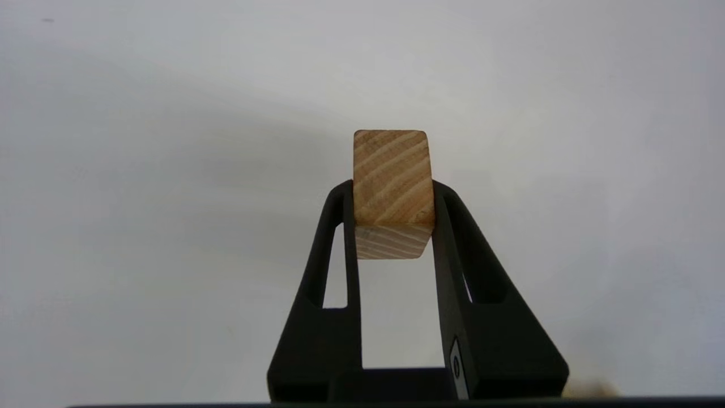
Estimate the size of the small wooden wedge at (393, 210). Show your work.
Physical size ~ 4.8 cm
Opposite edges: (393, 130), (393, 259)
Size in pixels = 259 - 130 = 129 px
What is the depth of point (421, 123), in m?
0.24
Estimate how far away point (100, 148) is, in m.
0.21
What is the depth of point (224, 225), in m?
0.24
